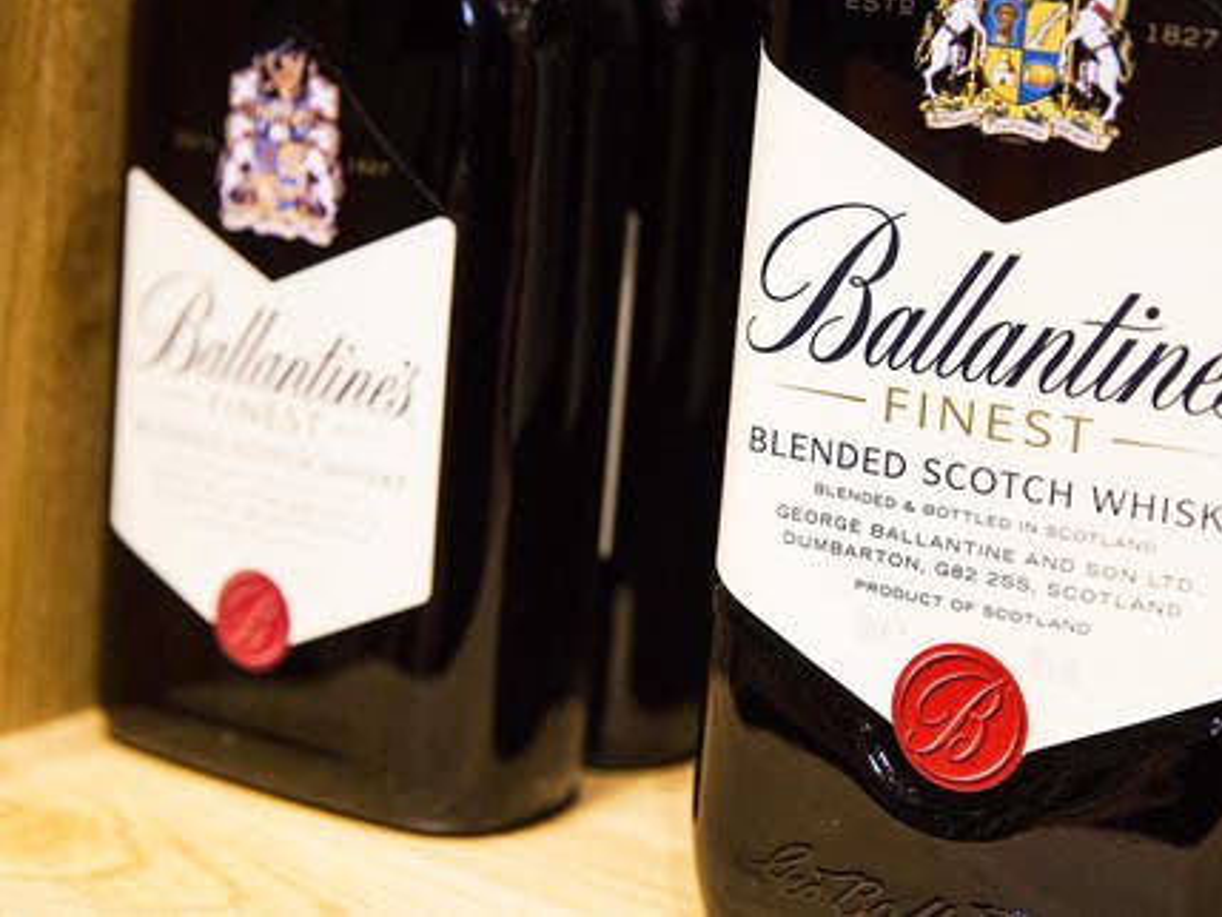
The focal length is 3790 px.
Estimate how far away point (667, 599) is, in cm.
65.5
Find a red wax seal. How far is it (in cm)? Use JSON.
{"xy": [961, 719], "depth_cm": 55.0}
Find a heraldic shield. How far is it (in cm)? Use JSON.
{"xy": [1029, 9], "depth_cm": 54.2}
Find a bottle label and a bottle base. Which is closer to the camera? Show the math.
Bottle label: at (1072, 417), depth ≈ 54.3 cm
Bottle base: at (329, 776), depth ≈ 60.8 cm
Comparison: 54.3 < 60.8
Answer: bottle label
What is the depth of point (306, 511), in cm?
60.9
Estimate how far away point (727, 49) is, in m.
0.643
